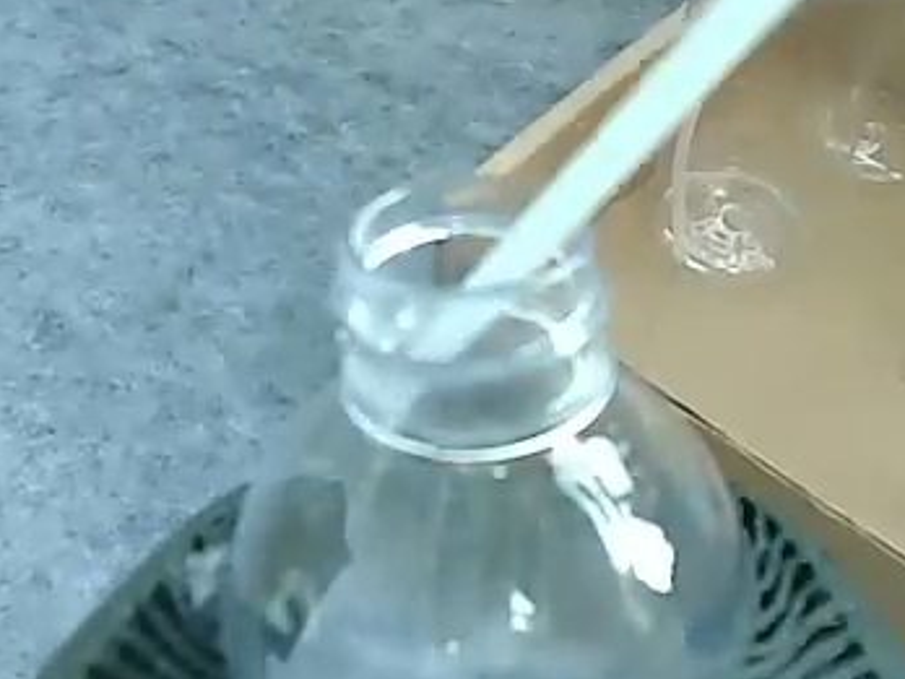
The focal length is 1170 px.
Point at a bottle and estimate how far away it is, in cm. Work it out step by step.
Location: (490, 581)
Opposite edges: (237, 535), (737, 535)
Apparent span = 737 − 237 = 500 px
Physical span ≈ 4.4 cm
Depth = focal length × physical span / apparent span = 1170 × 4.4 / 500 = 10.3 cm
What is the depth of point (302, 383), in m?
0.246
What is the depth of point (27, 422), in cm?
23.7
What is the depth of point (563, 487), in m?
0.098
